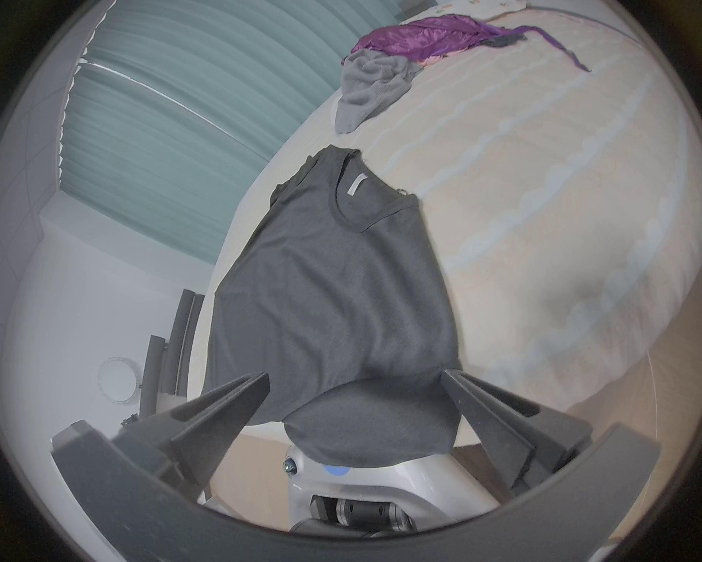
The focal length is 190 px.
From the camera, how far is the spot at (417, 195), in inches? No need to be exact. Approximately 6 inches.
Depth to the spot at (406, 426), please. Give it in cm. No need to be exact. 10 centimeters from the camera.
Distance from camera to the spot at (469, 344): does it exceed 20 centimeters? no
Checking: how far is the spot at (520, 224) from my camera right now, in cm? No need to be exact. 10 centimeters from the camera.
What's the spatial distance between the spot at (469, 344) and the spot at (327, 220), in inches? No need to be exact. About 8 inches, straight-line.
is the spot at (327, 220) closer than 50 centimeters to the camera yes
